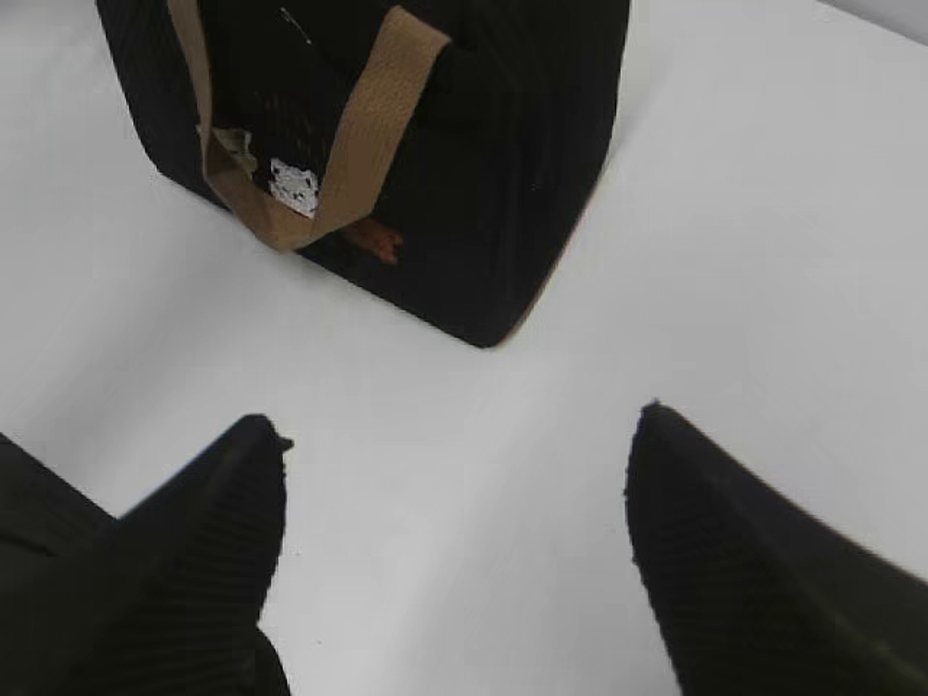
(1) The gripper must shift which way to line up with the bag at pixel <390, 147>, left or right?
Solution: left
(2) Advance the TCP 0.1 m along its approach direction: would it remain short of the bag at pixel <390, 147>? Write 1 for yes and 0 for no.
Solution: 1
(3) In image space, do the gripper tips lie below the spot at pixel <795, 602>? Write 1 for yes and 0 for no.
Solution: 0
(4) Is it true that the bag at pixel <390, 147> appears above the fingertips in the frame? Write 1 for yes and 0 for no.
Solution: 1
